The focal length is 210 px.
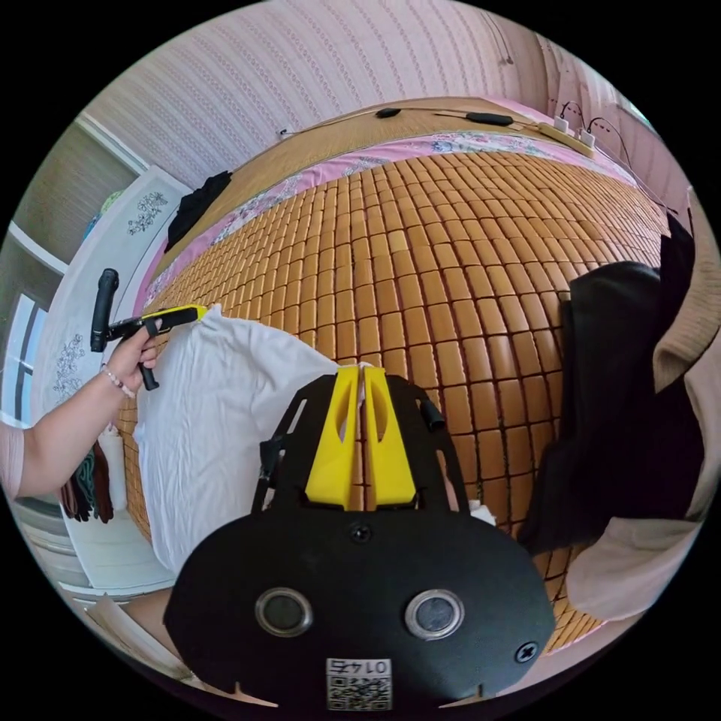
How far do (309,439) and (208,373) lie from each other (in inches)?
10.44

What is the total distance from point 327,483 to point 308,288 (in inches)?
8.46

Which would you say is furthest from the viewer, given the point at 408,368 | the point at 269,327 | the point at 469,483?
the point at 269,327

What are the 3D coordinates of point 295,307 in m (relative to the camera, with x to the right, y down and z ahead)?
(-0.075, -0.069, 0.225)

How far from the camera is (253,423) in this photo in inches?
7.98

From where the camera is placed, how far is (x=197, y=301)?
33.9 cm

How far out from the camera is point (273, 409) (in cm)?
19.8

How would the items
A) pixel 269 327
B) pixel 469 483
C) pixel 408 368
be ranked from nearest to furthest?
1. pixel 469 483
2. pixel 408 368
3. pixel 269 327

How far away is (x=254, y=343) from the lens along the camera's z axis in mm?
224

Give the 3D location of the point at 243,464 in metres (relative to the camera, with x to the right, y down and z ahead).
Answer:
(-0.129, 0.104, 0.194)

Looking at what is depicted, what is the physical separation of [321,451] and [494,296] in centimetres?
18.2

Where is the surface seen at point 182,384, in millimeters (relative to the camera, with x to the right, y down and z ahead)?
(-292, 25, 269)

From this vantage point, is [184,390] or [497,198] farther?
[184,390]

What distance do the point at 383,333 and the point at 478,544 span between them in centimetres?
16.3

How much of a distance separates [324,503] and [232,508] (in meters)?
0.223

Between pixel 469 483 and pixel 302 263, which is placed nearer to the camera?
pixel 469 483

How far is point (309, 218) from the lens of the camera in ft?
0.900

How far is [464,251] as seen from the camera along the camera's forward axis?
17.6 cm

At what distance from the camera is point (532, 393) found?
0.129 metres

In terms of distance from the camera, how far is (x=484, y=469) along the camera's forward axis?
0.415 feet

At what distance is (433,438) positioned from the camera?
0.074 metres

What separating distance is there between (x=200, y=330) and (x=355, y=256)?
0.268 meters
